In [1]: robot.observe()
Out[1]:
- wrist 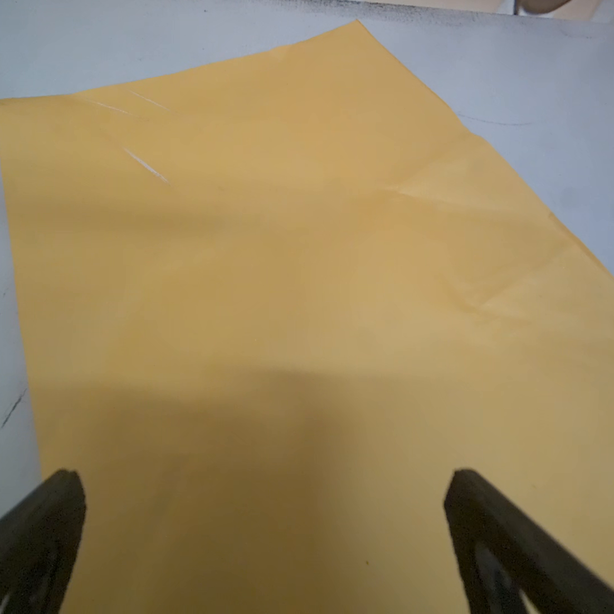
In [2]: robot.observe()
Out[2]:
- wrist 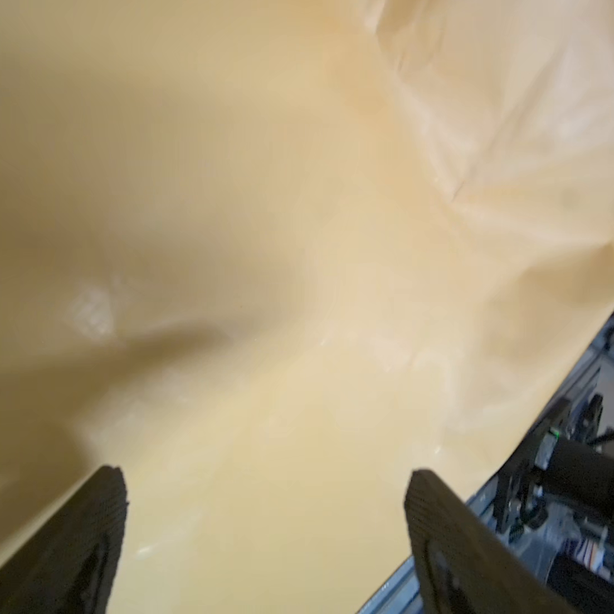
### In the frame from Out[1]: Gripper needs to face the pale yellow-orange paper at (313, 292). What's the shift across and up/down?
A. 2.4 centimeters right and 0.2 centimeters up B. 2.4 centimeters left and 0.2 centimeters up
A

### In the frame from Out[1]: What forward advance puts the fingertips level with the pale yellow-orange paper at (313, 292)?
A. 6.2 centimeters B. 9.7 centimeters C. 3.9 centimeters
B

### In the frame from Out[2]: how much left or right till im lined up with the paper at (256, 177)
0.2 centimeters left

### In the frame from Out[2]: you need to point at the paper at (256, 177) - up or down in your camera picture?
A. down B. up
B

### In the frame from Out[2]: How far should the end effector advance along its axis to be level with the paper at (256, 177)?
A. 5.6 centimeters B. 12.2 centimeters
A

